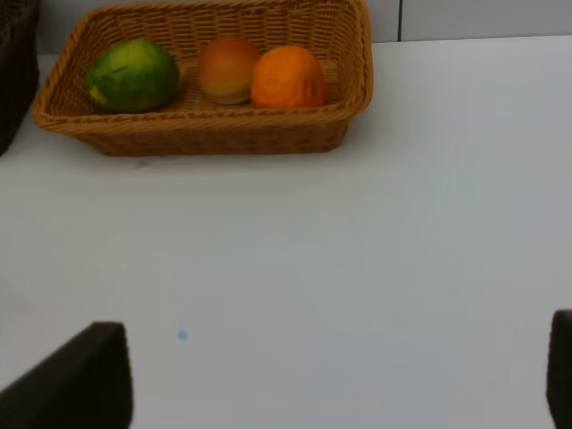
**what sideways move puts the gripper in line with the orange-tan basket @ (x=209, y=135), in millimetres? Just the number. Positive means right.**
-100

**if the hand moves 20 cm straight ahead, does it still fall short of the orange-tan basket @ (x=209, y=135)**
Yes

